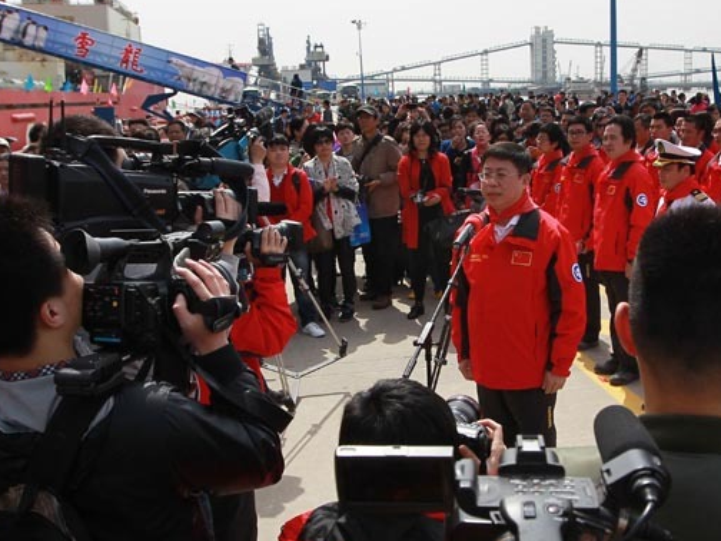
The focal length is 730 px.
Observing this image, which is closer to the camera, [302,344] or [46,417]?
[46,417]

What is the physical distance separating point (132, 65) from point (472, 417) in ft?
54.7

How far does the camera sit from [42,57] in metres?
30.9

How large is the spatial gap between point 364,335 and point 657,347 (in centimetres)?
539

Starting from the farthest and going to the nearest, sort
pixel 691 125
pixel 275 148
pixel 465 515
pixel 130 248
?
1. pixel 691 125
2. pixel 275 148
3. pixel 130 248
4. pixel 465 515

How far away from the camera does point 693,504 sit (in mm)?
1036

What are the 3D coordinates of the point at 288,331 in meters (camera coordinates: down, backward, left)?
(0.24, -2.92, 0.29)

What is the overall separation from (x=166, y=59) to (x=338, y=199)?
12.1 m

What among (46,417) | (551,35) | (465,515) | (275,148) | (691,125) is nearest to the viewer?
(465,515)

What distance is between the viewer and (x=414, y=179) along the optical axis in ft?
23.0

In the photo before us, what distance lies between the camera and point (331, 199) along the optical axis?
22.2 ft

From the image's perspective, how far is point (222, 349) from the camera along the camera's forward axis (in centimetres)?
163

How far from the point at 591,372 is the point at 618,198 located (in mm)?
1299

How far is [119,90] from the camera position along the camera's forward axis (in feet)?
92.8

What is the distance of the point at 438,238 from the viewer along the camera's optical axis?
21.5 feet

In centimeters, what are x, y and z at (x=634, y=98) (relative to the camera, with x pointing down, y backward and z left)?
(-527, -2201, -834)

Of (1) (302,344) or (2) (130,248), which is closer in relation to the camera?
(2) (130,248)

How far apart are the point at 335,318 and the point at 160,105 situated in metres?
15.9

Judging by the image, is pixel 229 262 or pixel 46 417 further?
pixel 229 262

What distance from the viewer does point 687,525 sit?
1026 mm

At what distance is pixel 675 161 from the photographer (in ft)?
15.8

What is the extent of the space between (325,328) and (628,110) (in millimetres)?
12152

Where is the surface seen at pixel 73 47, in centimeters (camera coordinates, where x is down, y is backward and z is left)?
(-490, -1575, 631)
